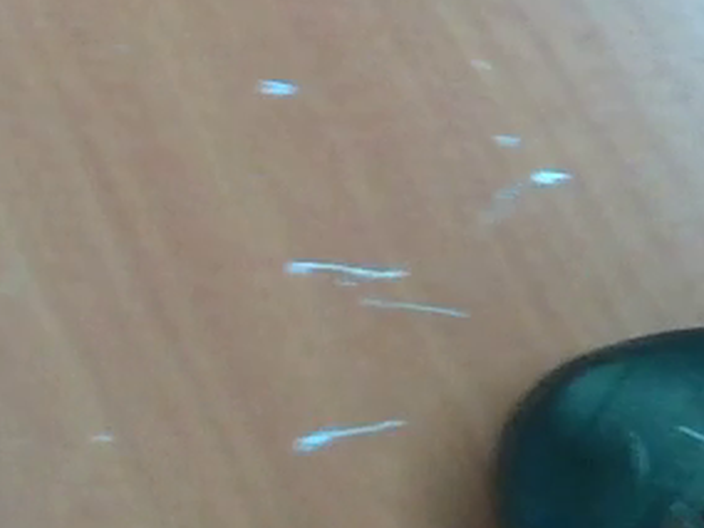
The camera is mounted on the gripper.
Looking through the camera, pixel (323,487) is about 18.0 cm away.
Looking at pixel (298,120) and pixel (643,395), what sits nearer the lens is pixel (643,395).
From the viewpoint of this photo, pixel (266,189) is 18.7 cm away.
From pixel (323,487) to pixel (643,395) it is 6.2 cm.
Pixel (261,38) appears at a camera distance of 19.1 cm.
Pixel (298,120) and pixel (261,38) are 1.9 cm apart.
From the lens, pixel (38,469) is about 18.6 cm away.
Pixel (355,30) lies at roughly 18.9 cm from the camera.
